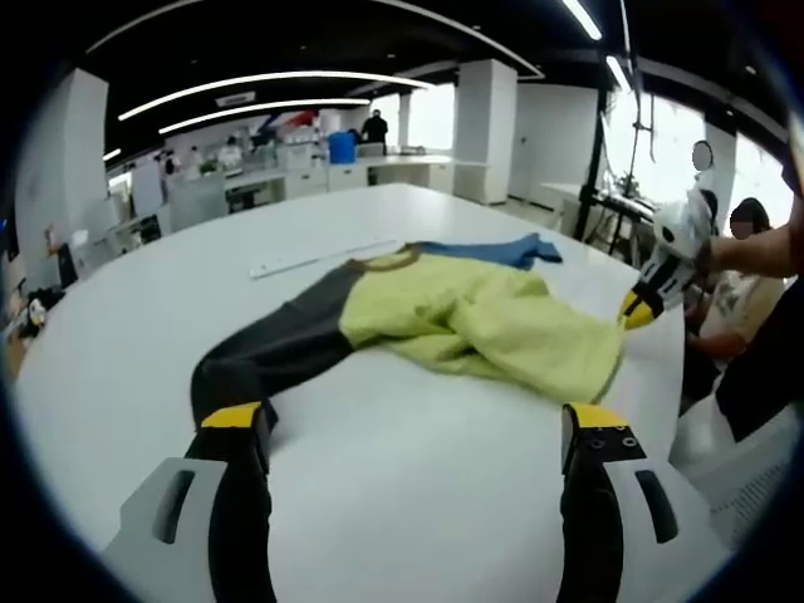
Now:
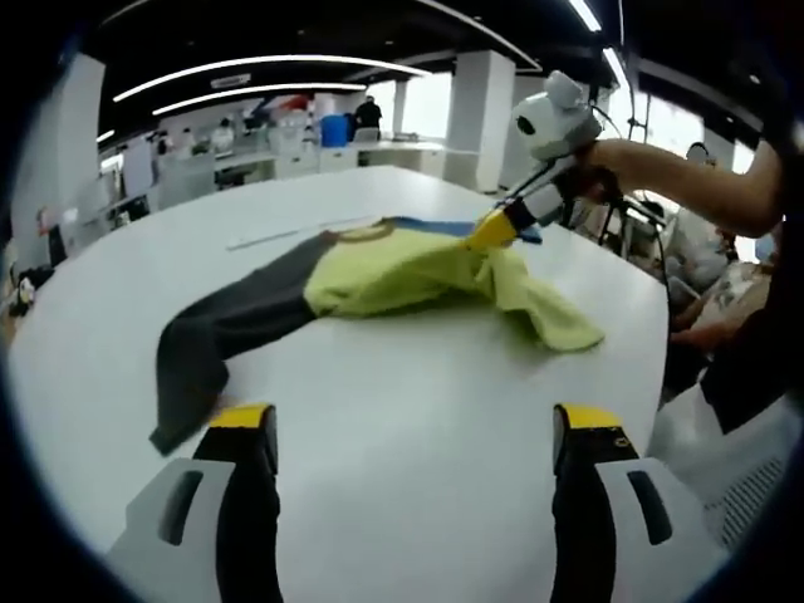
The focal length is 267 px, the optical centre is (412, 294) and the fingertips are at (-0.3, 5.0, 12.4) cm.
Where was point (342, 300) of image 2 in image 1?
[379, 332]
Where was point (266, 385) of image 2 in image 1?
[304, 419]
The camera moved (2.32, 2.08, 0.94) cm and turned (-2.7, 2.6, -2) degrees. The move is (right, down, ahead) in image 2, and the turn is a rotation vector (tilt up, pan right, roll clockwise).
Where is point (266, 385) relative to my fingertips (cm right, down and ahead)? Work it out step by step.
Match in image 1: (304, 419)
Lens distortion: too large to triangulate
Depth ≈ 18.4 cm
Right of the camera ≈ -11.8 cm
Down from the camera ≈ 7.3 cm
Offset = (right, down, depth) - fingertips = (-11.8, 7.3, 18.4) - (-0.3, 5.0, 12.4) = (-11.5, 2.3, 6.0) cm
Between the fingers? no
